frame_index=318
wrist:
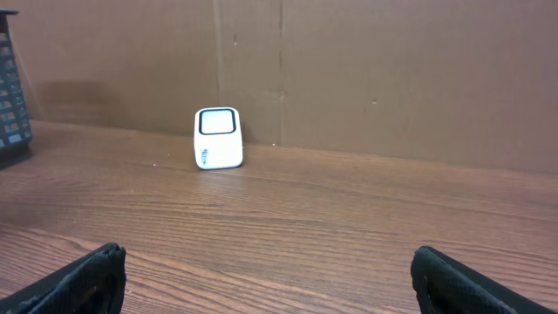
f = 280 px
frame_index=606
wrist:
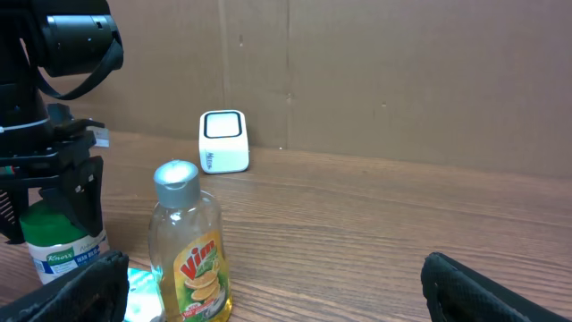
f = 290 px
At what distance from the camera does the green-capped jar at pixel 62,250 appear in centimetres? About 26.2 cm
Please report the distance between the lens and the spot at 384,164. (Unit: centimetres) About 58.7 cm
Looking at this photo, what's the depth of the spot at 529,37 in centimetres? About 45.9 cm
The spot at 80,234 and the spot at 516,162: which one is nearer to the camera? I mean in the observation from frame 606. The spot at 80,234
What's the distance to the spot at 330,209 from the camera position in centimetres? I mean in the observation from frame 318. About 43.4 cm
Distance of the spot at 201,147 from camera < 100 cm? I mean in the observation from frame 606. Yes
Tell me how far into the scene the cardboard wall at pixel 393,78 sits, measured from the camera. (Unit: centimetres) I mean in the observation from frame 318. About 53.5 cm
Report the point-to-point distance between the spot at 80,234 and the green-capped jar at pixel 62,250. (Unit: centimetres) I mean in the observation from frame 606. About 1.9 cm
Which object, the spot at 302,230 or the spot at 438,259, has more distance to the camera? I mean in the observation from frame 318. The spot at 302,230
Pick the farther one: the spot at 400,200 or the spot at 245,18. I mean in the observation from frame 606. The spot at 245,18
